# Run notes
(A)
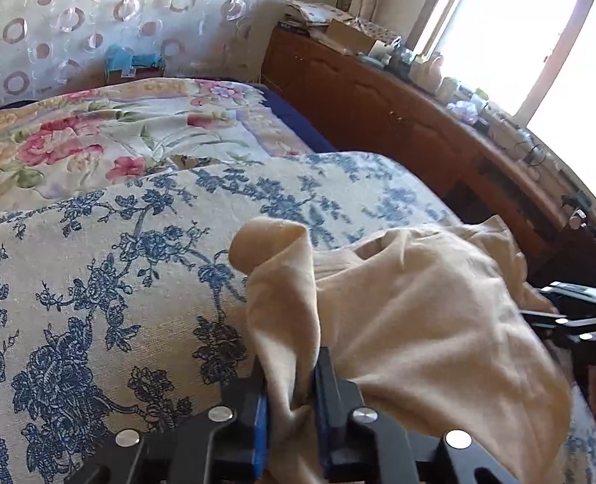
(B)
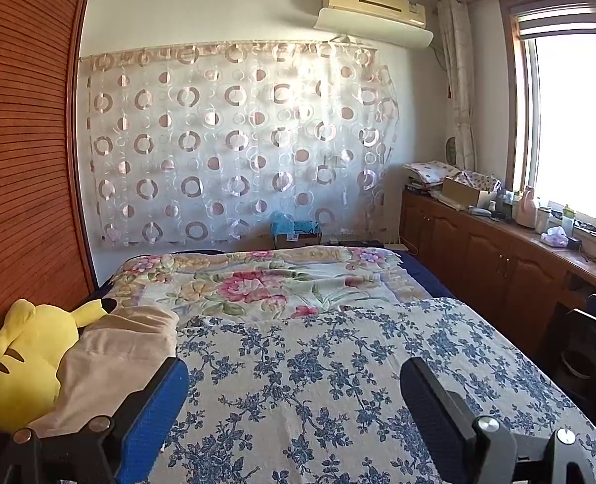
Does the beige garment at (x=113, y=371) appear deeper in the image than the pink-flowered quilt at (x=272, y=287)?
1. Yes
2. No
2
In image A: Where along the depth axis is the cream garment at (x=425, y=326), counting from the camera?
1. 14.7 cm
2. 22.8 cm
1
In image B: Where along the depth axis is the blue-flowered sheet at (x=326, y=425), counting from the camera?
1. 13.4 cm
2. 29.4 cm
2
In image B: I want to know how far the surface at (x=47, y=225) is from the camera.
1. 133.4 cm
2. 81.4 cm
2
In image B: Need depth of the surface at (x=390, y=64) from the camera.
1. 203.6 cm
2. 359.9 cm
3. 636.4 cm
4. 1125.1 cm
1
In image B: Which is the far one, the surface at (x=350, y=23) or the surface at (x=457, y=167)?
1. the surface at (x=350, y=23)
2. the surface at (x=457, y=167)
2
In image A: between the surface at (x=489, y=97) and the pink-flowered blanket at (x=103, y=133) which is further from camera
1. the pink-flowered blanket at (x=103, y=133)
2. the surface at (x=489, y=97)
2
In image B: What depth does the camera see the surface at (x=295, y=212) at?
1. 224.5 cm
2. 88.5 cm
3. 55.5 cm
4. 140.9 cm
1
